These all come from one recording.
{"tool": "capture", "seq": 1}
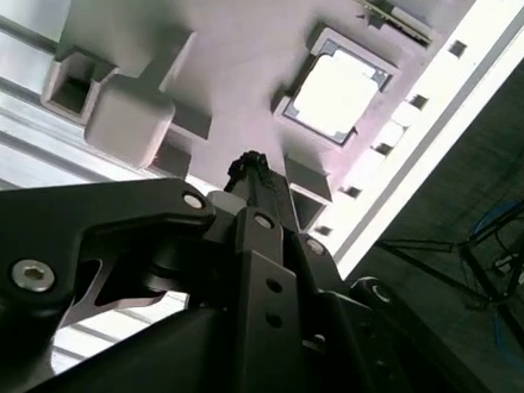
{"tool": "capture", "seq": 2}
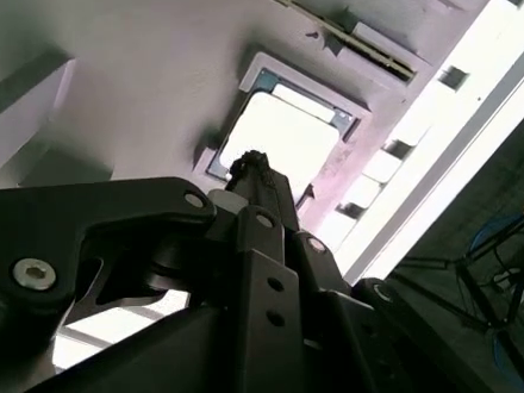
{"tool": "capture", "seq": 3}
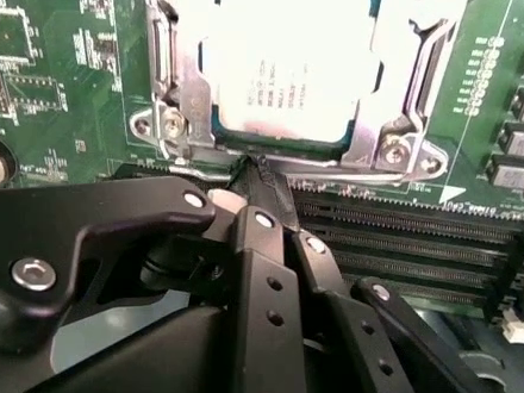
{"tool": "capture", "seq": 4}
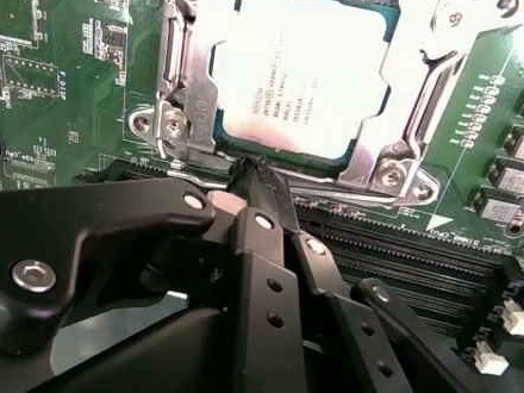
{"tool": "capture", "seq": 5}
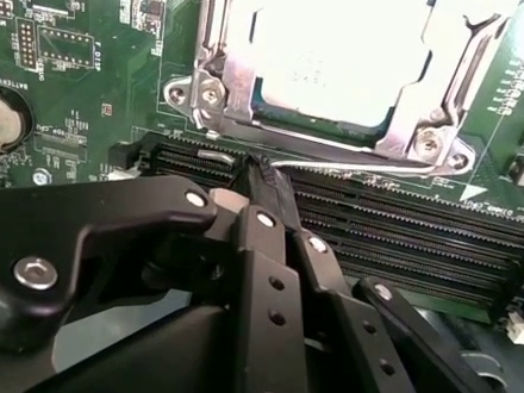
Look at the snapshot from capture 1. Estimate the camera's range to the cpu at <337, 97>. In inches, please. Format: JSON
{"value_in": 12.1}
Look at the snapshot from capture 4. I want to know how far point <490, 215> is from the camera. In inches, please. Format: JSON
{"value_in": 5.9}
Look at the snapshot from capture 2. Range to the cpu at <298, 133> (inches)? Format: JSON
{"value_in": 8.2}
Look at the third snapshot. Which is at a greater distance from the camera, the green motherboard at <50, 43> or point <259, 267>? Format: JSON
{"value": "green motherboard at <50, 43>"}
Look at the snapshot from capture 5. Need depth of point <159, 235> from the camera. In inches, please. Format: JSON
{"value_in": 4.1}
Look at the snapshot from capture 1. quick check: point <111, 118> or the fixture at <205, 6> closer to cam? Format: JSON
{"value": "point <111, 118>"}
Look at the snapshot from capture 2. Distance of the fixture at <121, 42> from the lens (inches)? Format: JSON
{"value_in": 7.9}
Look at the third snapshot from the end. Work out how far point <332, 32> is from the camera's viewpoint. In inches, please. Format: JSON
{"value_in": 5.1}
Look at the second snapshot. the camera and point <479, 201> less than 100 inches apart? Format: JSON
{"value": true}
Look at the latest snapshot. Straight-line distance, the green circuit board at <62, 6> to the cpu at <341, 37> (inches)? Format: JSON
{"value_in": 3.6}
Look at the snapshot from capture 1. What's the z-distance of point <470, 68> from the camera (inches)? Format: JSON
{"value_in": 12.8}
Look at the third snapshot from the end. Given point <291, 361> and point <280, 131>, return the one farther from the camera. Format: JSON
{"value": "point <280, 131>"}
